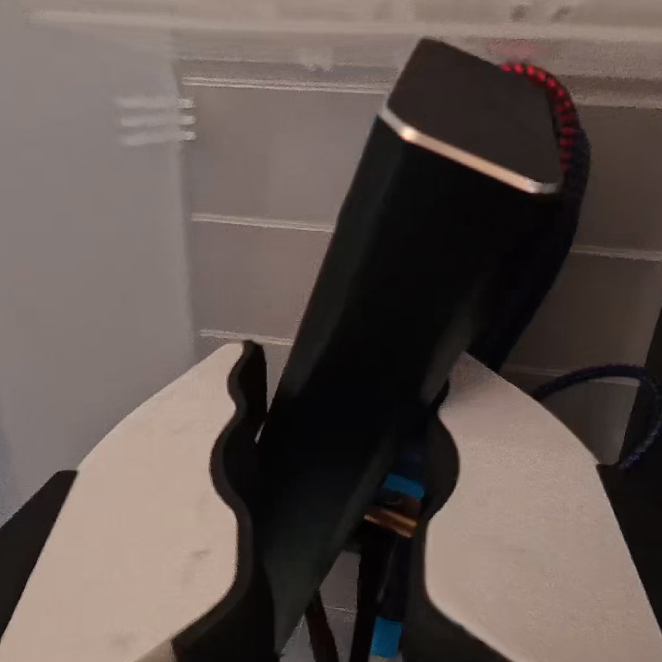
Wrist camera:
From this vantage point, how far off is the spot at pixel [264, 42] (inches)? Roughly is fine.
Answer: 6 in
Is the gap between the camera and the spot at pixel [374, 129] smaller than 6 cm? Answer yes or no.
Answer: no
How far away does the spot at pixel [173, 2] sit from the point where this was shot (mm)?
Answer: 135 mm
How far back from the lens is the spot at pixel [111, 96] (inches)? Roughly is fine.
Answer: 7 in
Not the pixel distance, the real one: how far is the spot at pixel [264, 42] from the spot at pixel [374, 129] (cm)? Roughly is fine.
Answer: 9 cm
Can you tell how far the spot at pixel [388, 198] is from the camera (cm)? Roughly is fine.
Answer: 8 cm
